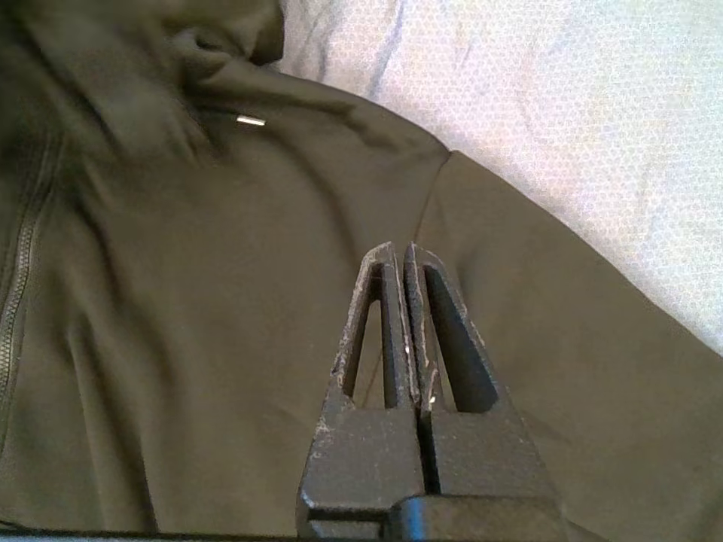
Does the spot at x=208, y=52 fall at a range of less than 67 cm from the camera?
yep

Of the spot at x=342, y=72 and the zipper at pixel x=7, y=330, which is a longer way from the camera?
the spot at x=342, y=72

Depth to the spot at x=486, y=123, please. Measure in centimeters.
~39.0 cm

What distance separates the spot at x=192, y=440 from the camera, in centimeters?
~32.3 cm

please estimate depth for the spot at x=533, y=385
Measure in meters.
~0.343 m

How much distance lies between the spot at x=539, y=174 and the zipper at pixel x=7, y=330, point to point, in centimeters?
~40.6 cm

